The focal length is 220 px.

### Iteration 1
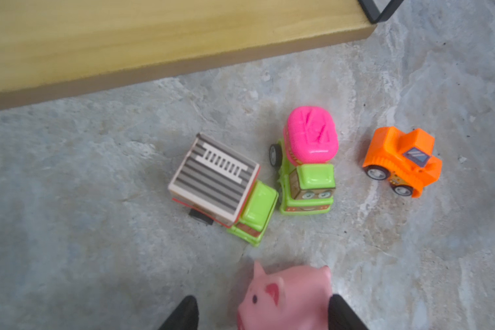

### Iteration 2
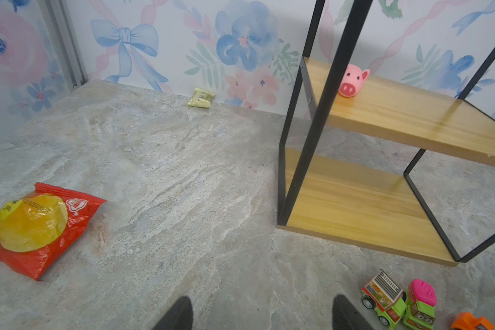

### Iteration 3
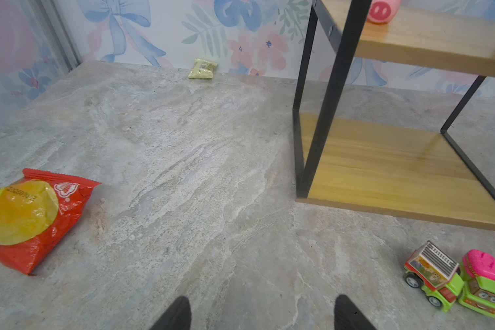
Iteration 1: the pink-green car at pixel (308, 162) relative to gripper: Right by 0.9 inches, up by 1.8 inches, forward by 1.5 inches
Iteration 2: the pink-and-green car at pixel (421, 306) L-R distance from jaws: Right by 7.3 inches
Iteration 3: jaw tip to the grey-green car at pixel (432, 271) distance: 7.6 inches
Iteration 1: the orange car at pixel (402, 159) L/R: Right
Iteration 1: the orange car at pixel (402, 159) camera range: 5.2 inches
